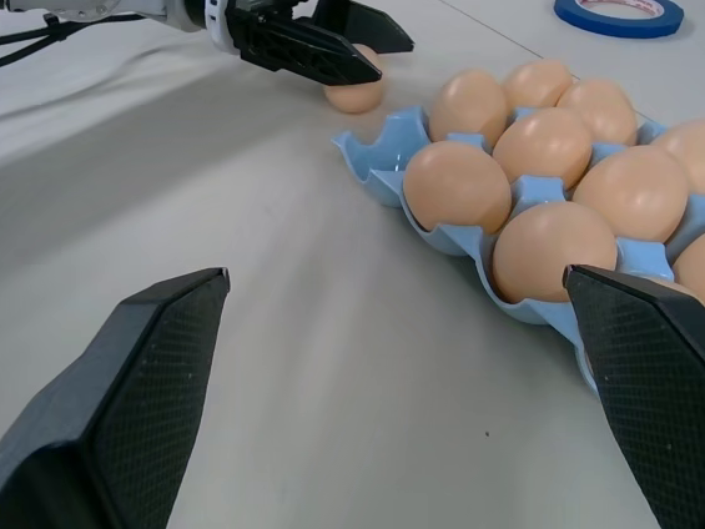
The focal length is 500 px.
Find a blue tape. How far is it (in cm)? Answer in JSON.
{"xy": [668, 14], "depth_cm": 43.8}
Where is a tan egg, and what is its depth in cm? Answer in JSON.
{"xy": [550, 237], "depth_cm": 17.7}
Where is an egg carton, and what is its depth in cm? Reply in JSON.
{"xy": [398, 141], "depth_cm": 26.2}
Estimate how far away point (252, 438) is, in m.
0.165
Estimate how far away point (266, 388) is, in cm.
17.9
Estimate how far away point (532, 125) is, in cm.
22.8
